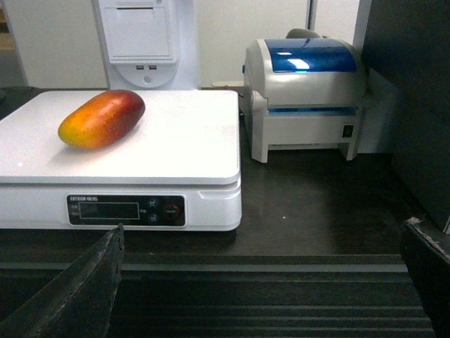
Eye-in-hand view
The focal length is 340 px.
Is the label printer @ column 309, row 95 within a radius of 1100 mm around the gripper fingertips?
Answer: Yep
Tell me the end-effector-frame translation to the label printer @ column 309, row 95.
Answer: Right 105 mm / down 97 mm / forward 406 mm
